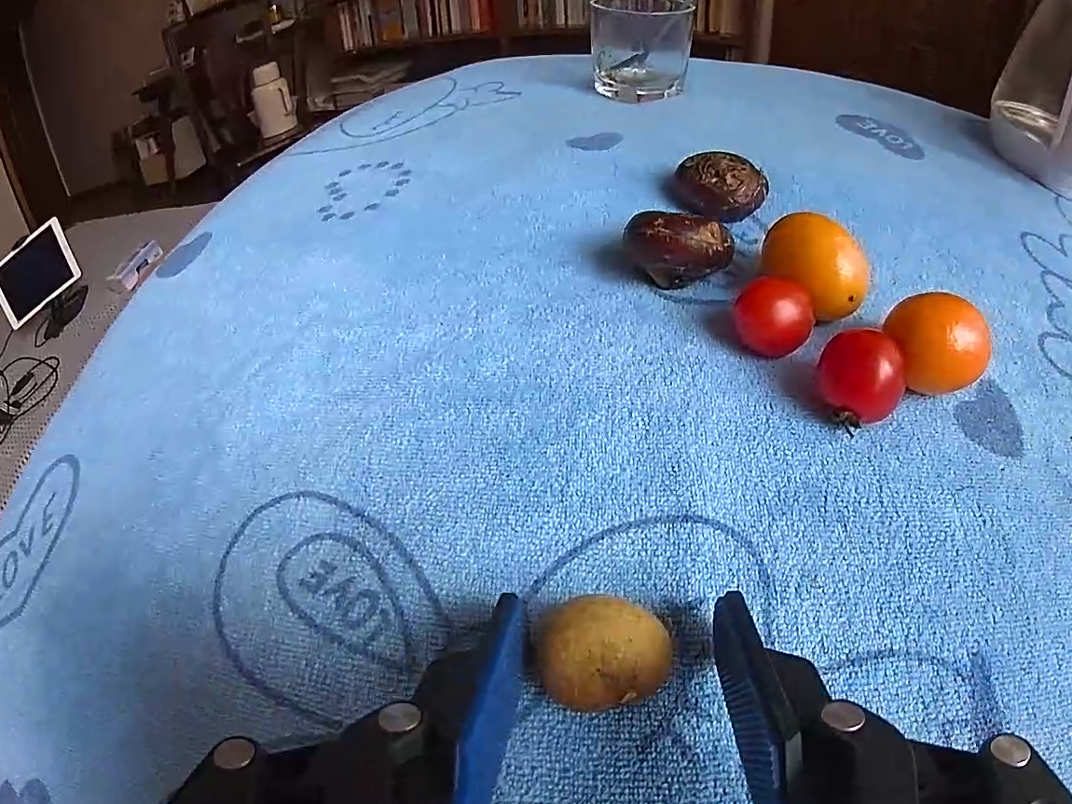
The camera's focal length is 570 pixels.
Since the small yellow-brown fruit near (603, 651) won't move, the blue cloth near (395, 390) must go to the right in the image to meet it.
Vertical direction in the photo, the blue cloth near (395, 390) to the small yellow-brown fruit near (603, 651): down.
Pushing the small yellow-brown fruit near (603, 651) to the blue cloth near (395, 390) moves it, in depth from the camera, farther
